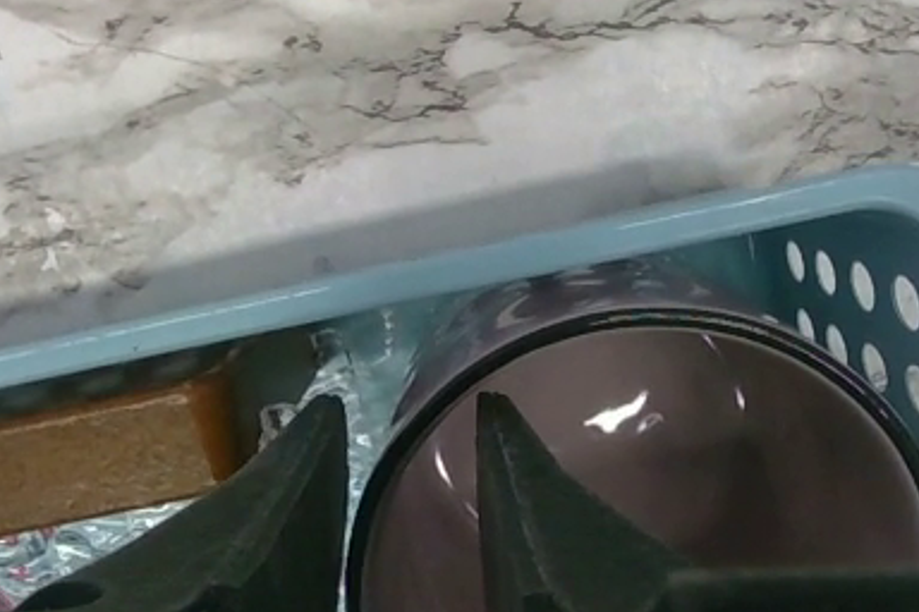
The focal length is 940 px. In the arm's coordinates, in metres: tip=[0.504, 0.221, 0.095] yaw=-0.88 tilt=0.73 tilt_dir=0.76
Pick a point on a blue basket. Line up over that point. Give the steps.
Blue basket: pixel (889, 264)
Spot straight below the gripper: (411, 418)
Offset right in the picture ≈ 0.075 m
Offset up in the picture ≈ 0.023 m
Picture right, in the arm's axes = (cos(yaw), sin(yaw)) = (cos(-0.88), sin(-0.88)) = (0.637, -0.771)
Picture up, in the arm's axes = (-sin(yaw), cos(yaw)) = (0.771, 0.637)
Move = offset right * picture right + offset up * picture up = 0.075 * (0.637, -0.771) + 0.023 * (0.771, 0.637) = (0.066, -0.043) m
Goal = tip + move = (0.504, 0.221) + (0.066, -0.043) = (0.570, 0.178) m
Length of the move = sqrt(0.066^2 + (-0.043)^2) = 0.079 m
Already lined up (within 0.02 m)? 0.079 >= 0.02, so no
